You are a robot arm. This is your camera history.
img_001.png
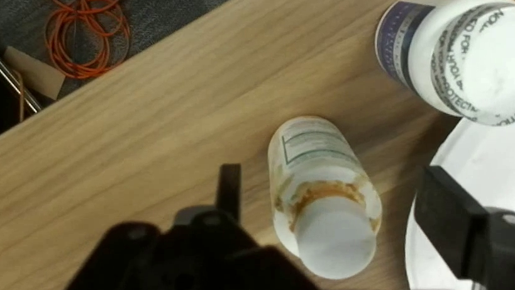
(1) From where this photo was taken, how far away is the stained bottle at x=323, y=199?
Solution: ~6.5 inches
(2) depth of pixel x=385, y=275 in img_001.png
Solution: ~10.9 inches
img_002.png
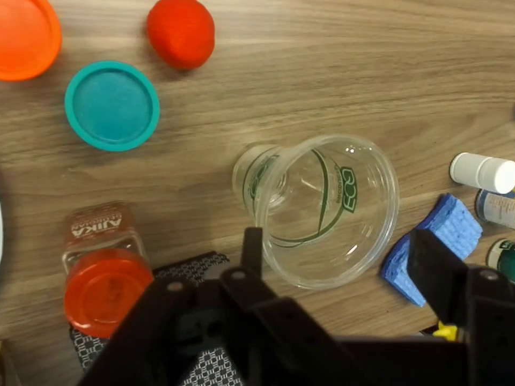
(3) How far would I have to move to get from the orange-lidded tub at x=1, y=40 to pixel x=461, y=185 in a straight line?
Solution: ~16.6 inches
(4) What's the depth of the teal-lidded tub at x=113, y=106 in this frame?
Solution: ~9.1 inches
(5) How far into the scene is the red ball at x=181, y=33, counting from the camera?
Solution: ~9.5 inches
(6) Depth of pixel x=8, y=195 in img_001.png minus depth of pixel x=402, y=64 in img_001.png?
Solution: ~2.9 inches
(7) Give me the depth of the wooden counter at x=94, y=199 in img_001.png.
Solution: ~10.3 inches
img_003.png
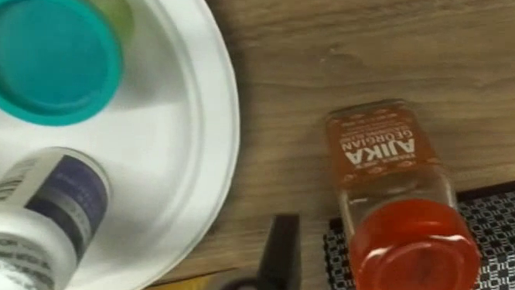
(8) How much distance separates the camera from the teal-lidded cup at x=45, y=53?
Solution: ~8.3 inches
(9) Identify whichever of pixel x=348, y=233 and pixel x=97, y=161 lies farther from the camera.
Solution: Pixel x=97, y=161
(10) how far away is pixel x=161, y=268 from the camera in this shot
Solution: ~11.6 inches
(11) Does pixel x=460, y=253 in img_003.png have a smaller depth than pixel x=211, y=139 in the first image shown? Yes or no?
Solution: Yes
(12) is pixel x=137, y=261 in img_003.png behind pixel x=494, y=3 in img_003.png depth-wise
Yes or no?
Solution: Yes
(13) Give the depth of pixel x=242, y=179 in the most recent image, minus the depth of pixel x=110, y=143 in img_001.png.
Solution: 1.7 inches
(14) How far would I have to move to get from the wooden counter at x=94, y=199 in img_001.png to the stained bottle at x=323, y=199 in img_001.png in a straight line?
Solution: ~6.0 inches
